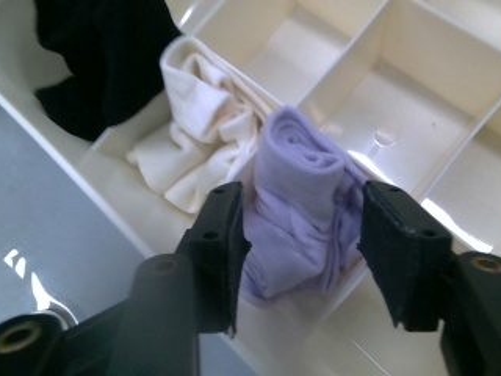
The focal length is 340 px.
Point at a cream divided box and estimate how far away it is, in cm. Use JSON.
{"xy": [450, 86], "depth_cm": 15.4}
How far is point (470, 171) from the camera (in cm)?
15.8
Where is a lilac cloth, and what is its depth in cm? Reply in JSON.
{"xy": [302, 215], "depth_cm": 12.9}
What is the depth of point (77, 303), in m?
0.185
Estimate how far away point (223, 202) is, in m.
0.084
